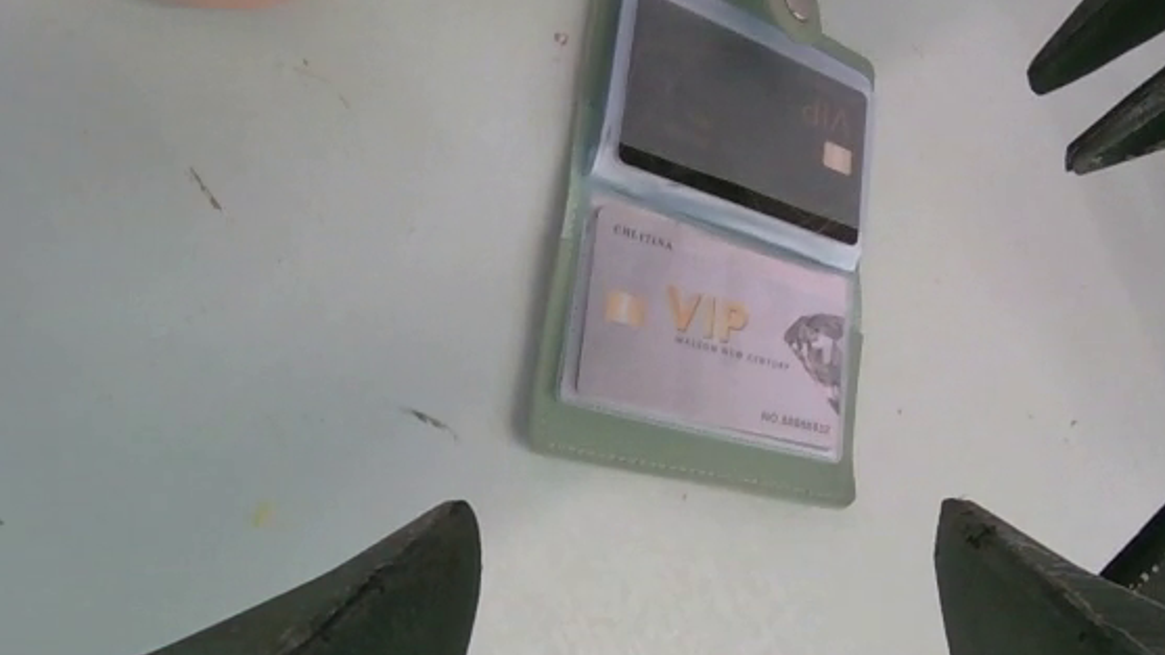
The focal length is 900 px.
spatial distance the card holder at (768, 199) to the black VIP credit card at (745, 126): 1 in.
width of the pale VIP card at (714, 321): 2 in.
